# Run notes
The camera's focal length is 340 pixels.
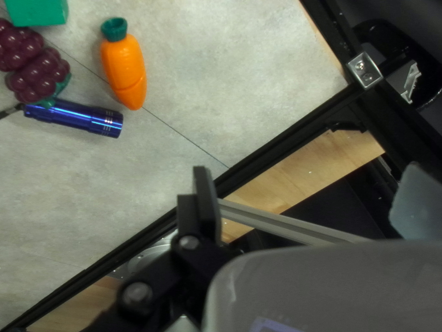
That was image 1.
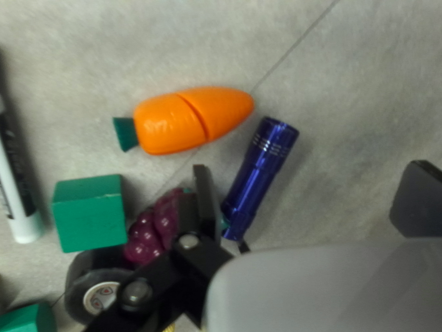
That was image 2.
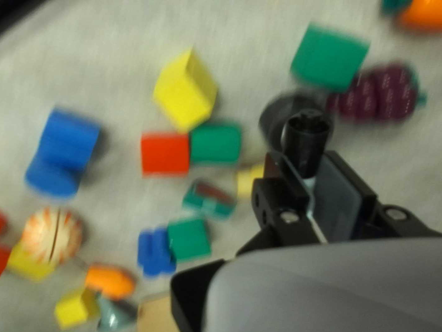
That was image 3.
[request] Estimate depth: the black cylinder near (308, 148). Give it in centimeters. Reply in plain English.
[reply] Close to 14.7 cm.
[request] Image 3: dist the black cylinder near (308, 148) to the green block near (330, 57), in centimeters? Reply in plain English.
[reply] Around 12.6 cm.
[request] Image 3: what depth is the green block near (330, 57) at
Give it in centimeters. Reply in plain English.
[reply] Its depth is about 23.9 cm.
